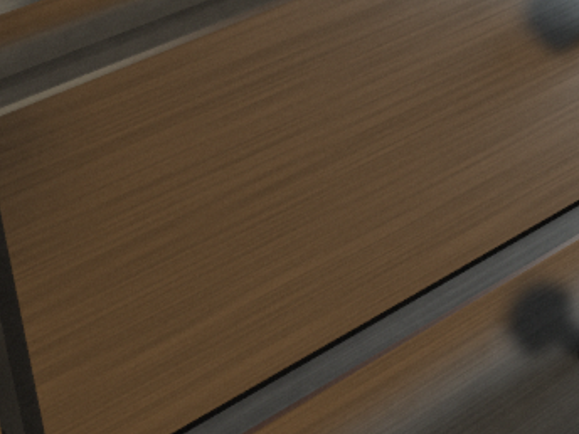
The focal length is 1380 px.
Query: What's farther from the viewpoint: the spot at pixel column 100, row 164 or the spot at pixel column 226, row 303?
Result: The spot at pixel column 226, row 303.
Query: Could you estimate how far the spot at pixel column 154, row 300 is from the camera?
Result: 317 mm or so.
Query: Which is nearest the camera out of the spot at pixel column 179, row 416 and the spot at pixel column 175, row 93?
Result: That's the spot at pixel column 175, row 93.
